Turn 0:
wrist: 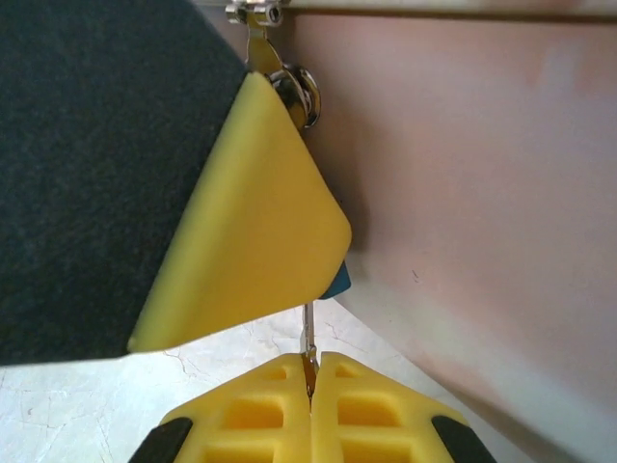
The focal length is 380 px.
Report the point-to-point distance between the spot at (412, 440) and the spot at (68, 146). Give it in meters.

~0.06 m

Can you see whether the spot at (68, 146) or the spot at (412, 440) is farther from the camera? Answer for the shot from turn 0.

The spot at (412, 440) is the farther one.

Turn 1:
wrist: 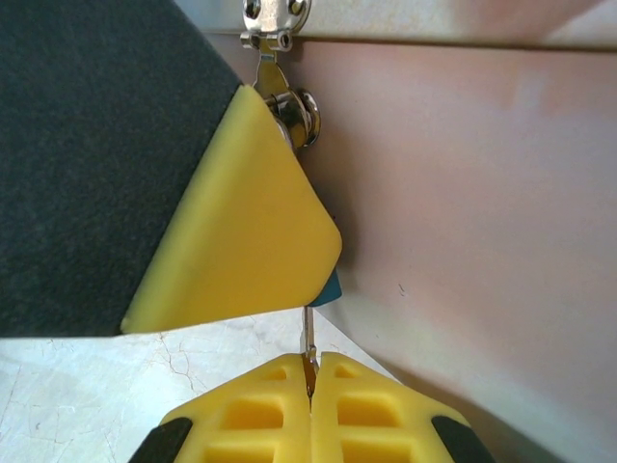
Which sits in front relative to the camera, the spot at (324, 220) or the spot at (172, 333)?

The spot at (324, 220) is closer.

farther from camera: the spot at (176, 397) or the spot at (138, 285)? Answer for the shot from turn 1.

The spot at (176, 397) is the farther one.

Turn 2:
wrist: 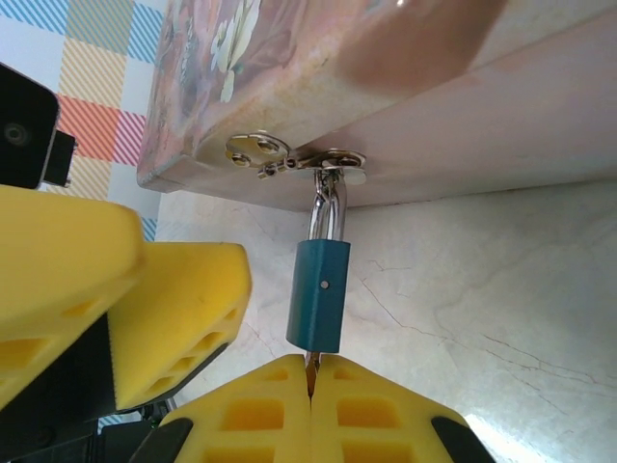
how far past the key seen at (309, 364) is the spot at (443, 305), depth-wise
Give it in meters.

0.05 m farther.

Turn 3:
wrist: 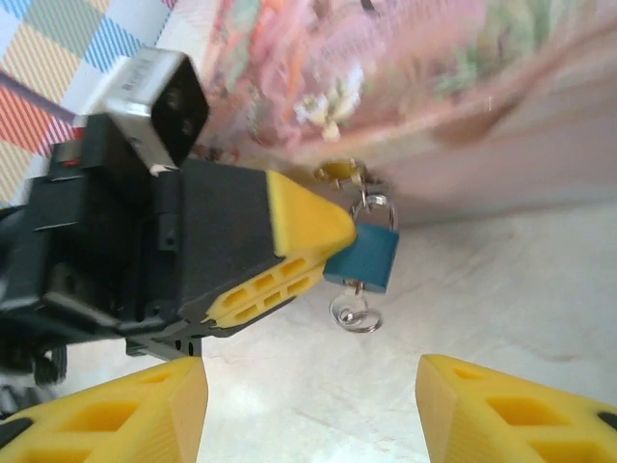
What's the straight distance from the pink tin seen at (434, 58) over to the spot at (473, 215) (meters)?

roughly 0.09 m

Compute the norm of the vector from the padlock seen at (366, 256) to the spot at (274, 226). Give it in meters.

That's roughly 0.04 m.

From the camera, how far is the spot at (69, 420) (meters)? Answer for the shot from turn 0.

The spot at (69, 420) sits about 0.22 m away.

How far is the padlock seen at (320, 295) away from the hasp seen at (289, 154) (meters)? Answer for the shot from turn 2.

0.03 m or so.

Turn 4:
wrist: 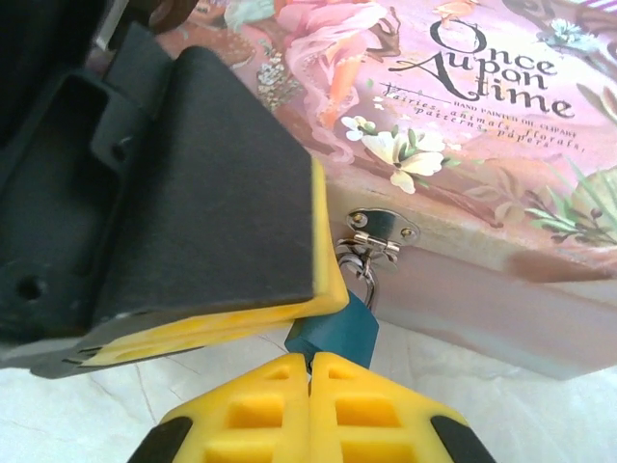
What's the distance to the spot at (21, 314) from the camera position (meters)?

It's 0.05 m away.

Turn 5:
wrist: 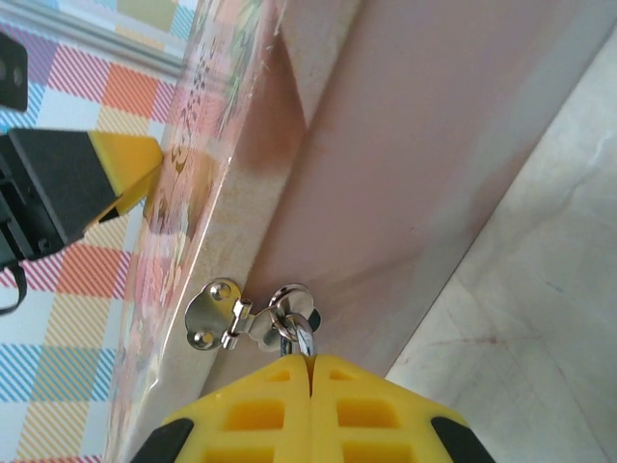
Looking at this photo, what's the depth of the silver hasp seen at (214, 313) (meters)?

Looks like 0.10 m.

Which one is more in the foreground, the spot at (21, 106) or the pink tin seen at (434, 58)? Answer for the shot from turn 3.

Closer: the pink tin seen at (434, 58)

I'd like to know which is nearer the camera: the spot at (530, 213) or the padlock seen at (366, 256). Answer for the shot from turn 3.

The nearer one is the padlock seen at (366, 256).

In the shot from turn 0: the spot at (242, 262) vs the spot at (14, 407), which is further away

Looks like the spot at (14, 407).

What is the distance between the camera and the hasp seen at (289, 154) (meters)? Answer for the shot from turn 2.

Estimated at 0.09 m.

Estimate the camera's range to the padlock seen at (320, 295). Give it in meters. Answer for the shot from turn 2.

The camera is 0.08 m from the padlock seen at (320, 295).

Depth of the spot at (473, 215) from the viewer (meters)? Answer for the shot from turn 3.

Roughly 0.18 m.

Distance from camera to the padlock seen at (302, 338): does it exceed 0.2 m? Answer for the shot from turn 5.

no

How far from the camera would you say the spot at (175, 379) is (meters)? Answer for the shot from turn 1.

Around 0.22 m.

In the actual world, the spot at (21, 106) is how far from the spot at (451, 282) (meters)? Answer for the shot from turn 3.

Around 0.68 m.

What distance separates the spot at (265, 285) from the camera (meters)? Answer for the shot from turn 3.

0.14 m from the camera.

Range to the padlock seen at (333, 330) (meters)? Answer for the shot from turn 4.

Maybe 0.09 m.

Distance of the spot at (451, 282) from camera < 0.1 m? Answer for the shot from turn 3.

no

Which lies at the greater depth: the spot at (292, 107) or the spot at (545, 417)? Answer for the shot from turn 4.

The spot at (545, 417) is further.

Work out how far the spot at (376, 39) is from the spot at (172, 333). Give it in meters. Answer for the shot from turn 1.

Roughly 0.23 m in a straight line.

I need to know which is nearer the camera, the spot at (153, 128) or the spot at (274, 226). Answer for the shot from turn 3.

I'd say the spot at (274, 226).

